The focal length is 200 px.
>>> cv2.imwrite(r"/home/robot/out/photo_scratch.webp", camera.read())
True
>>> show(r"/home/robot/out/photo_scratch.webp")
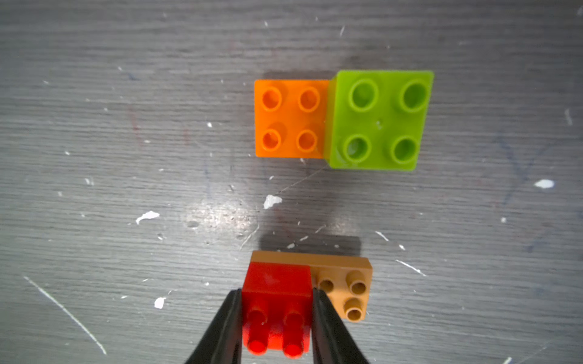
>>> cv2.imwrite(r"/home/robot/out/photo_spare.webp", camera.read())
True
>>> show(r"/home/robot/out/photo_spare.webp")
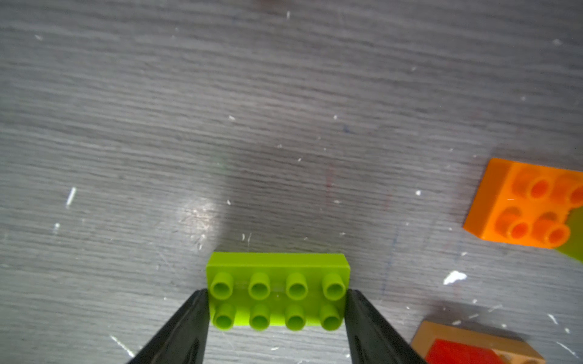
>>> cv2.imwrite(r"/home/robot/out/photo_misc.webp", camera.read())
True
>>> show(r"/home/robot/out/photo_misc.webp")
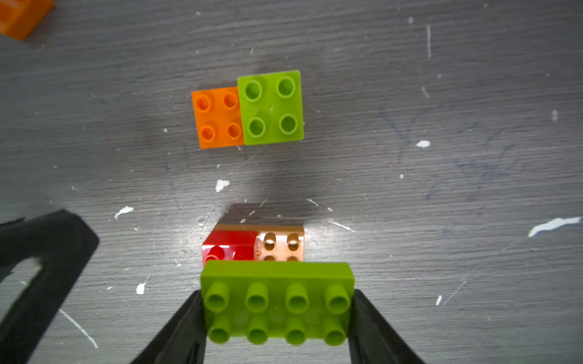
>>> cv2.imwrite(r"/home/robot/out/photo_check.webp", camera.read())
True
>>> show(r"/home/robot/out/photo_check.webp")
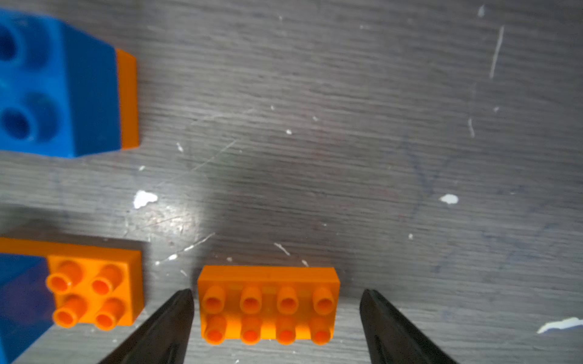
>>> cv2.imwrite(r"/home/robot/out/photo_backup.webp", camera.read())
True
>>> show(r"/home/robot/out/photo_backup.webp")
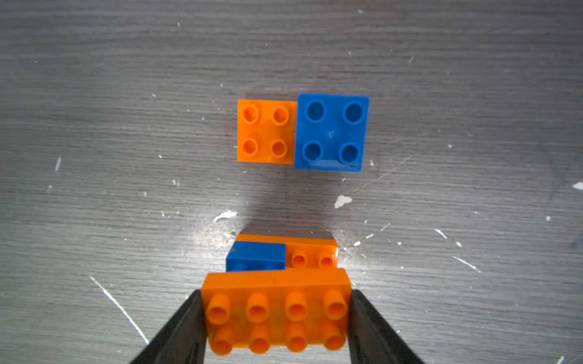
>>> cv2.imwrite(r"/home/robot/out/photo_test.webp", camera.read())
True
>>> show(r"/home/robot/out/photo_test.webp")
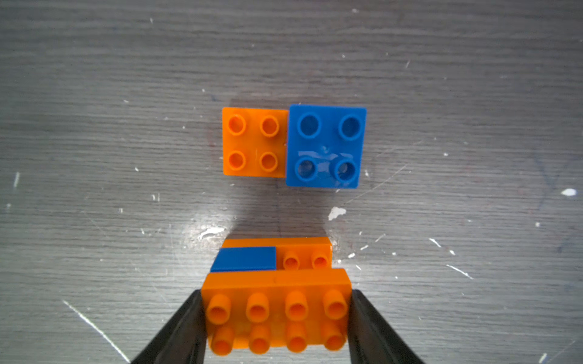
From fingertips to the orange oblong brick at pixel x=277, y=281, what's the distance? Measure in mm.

16

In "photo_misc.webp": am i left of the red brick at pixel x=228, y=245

No.

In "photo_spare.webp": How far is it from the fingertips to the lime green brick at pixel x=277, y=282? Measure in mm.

12

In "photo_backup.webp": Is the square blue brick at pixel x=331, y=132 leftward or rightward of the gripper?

right

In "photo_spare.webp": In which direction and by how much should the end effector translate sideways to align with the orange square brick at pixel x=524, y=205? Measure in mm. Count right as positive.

95

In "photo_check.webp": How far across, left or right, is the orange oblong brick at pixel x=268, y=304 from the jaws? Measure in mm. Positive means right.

-7

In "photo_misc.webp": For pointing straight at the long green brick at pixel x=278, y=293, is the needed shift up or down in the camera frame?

up

